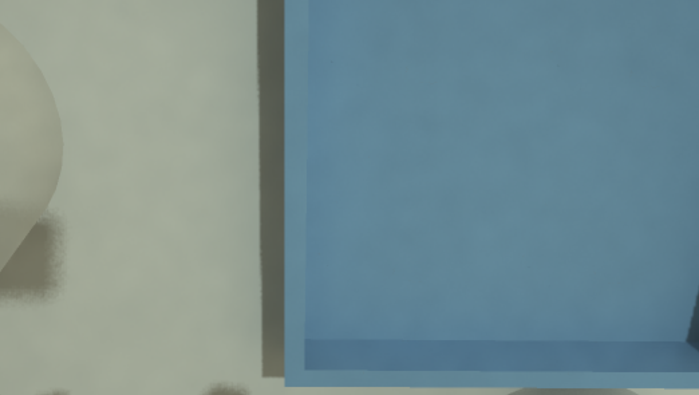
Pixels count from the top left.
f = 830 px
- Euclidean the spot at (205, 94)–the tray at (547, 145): 104 mm
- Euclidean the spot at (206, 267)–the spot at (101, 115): 59 mm
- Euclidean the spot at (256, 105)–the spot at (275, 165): 20 mm
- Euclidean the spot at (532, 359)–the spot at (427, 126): 85 mm
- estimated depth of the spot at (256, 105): 249 mm
